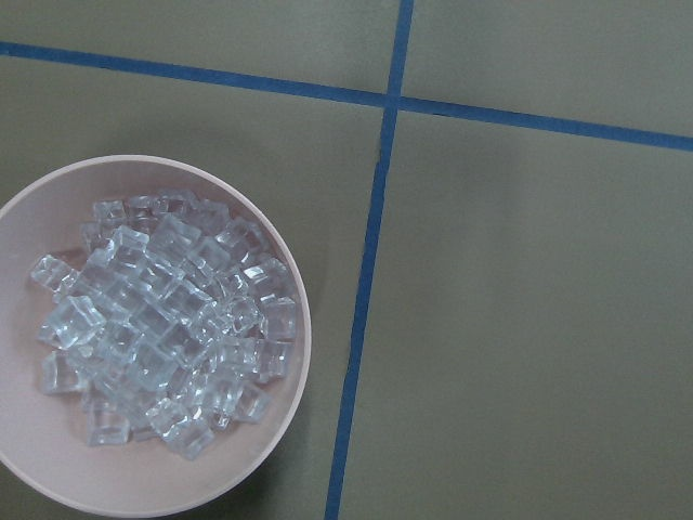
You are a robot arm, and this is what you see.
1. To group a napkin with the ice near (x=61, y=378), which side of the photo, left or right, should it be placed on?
Left.
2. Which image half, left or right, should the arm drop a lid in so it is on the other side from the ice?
Right.
